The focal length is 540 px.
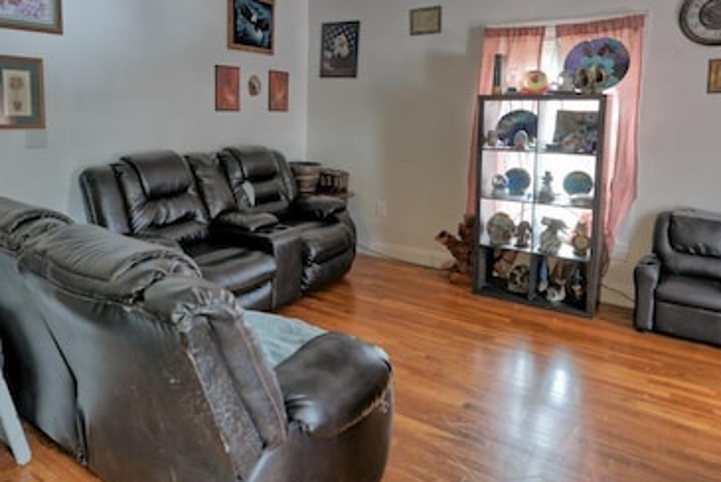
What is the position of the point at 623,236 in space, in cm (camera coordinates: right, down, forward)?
(178, -7, 413)

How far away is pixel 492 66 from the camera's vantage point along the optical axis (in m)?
4.12

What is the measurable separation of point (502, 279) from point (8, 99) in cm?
355

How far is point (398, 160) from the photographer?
16.0 ft

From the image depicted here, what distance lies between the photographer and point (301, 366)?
1.68 m

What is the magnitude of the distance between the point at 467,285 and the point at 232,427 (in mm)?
3289

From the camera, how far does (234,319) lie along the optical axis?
1.29 m

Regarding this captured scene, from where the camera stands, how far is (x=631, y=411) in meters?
2.84

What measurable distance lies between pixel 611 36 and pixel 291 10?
2.62 metres

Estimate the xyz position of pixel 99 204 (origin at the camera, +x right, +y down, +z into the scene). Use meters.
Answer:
(-1.60, -0.22, 3.11)

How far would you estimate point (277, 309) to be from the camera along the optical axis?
3.63m

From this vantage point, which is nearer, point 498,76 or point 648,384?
point 648,384

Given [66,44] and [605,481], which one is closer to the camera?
[605,481]

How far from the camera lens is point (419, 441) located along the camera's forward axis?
245 cm

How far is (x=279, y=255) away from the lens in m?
3.51

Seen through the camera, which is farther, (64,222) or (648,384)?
(648,384)

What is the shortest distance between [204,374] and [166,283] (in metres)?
0.23

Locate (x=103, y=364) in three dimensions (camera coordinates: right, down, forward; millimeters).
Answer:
(-743, 352, 1521)

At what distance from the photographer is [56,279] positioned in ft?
4.62

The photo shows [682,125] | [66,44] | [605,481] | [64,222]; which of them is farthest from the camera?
[682,125]

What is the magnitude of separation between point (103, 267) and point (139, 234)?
202cm

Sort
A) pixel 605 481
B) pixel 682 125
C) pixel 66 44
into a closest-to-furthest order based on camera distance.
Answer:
pixel 605 481 → pixel 66 44 → pixel 682 125

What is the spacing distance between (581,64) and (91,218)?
342 centimetres
